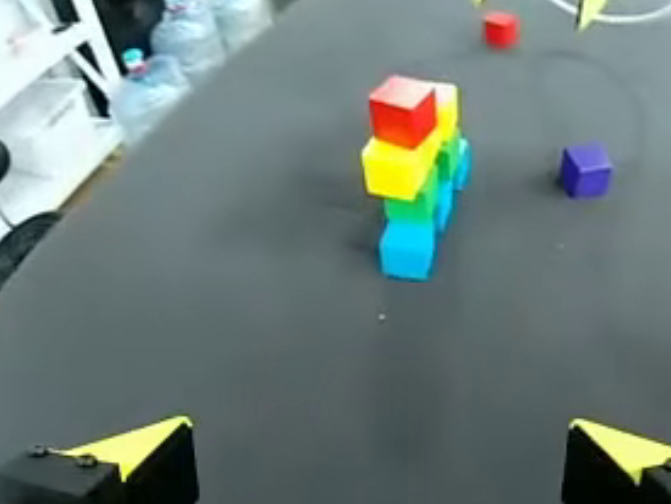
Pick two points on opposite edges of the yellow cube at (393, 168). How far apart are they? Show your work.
Actual size ≈ 4.2 cm
Edges: (366, 173), (433, 161)
Size in the image = √((433 − 366)² + (173 − 161)²) = 68 px
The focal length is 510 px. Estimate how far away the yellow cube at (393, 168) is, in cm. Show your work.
Distance = focal length × actual size / size in the image = 510 × 4.2 / 68 = 31.5 cm
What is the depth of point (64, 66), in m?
1.72
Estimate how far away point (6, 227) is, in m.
1.42
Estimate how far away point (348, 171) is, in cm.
43.9
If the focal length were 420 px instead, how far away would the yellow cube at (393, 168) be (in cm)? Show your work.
Distance = focal length × actual size / size in the image = 420 × 4.2 / 68 = 25.9 cm
